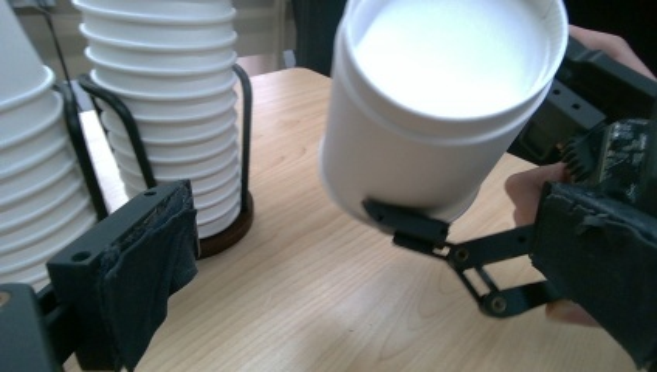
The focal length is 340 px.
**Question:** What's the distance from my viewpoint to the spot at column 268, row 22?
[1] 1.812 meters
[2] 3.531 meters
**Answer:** [1]

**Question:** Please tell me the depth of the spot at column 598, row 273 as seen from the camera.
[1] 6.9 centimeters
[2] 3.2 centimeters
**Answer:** [1]

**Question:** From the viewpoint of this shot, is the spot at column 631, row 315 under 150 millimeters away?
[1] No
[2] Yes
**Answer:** [2]

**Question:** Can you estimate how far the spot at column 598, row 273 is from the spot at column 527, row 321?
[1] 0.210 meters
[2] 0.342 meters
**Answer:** [1]

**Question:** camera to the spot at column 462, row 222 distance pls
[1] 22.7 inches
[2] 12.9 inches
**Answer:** [2]

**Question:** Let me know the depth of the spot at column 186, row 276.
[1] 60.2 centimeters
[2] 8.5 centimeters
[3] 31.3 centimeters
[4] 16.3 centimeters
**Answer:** [2]

